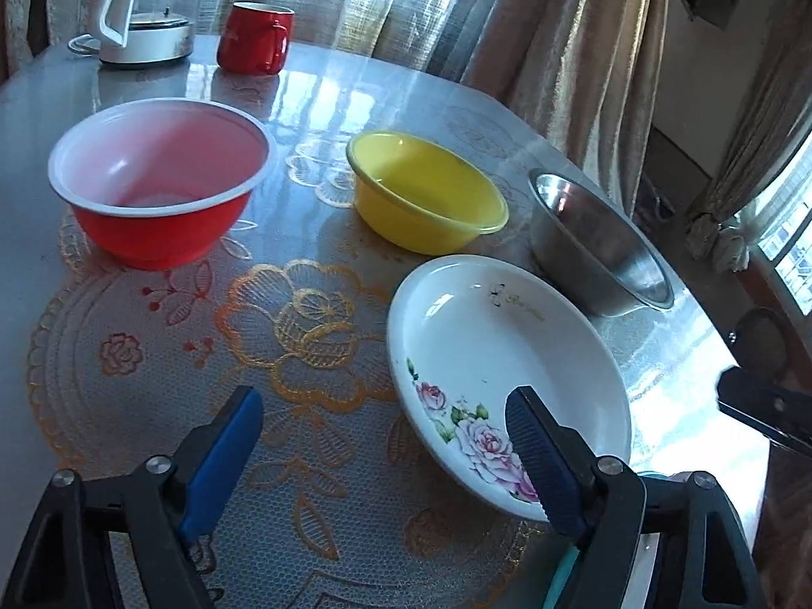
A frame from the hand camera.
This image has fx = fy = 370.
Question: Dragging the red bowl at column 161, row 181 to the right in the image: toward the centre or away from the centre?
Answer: toward the centre

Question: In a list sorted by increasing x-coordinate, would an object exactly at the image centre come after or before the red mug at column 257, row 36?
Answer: after

